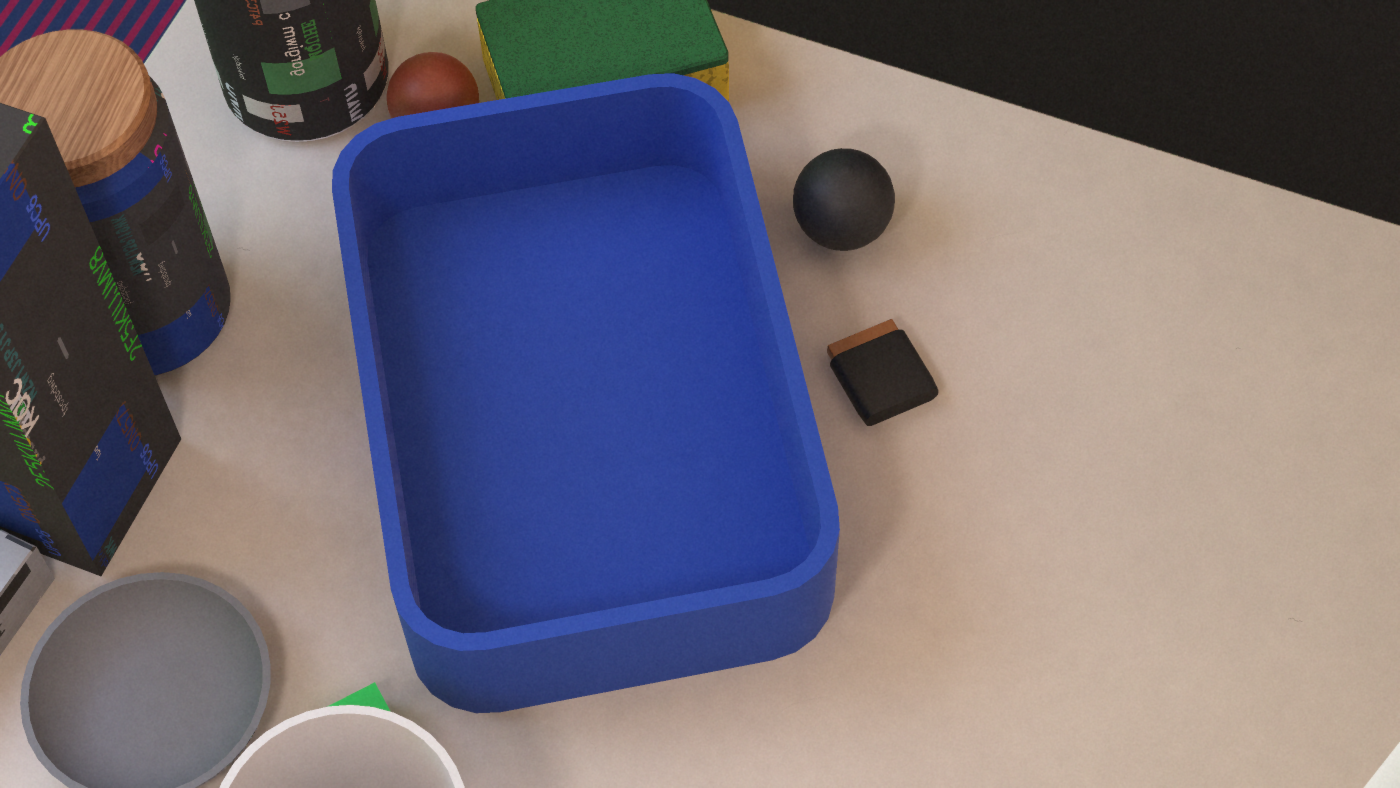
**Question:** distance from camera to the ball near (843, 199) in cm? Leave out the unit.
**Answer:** 95.9

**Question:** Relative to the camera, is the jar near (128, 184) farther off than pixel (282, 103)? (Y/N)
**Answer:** N

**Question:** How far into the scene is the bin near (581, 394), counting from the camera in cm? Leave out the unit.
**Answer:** 95.6

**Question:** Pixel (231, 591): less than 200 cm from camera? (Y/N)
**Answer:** Y

